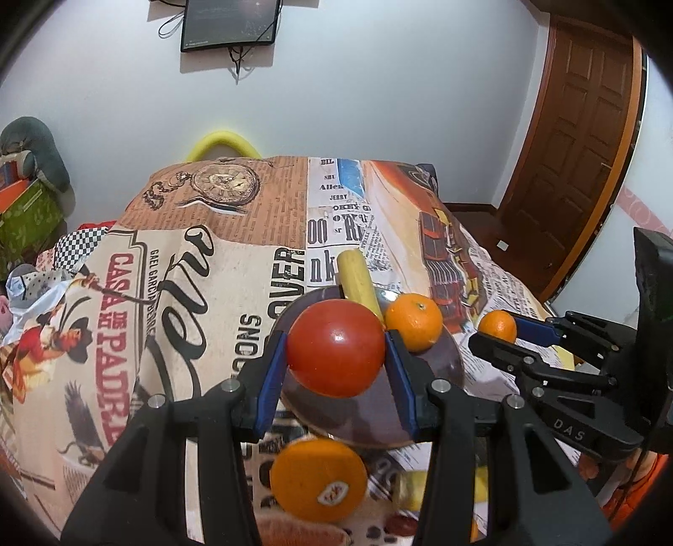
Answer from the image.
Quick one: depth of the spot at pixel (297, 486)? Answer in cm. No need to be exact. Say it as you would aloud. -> Twelve centimetres
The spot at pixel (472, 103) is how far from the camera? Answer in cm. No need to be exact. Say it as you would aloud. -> One hundred twenty-three centimetres
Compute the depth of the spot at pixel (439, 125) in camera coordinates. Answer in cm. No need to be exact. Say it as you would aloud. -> One hundred thirty centimetres
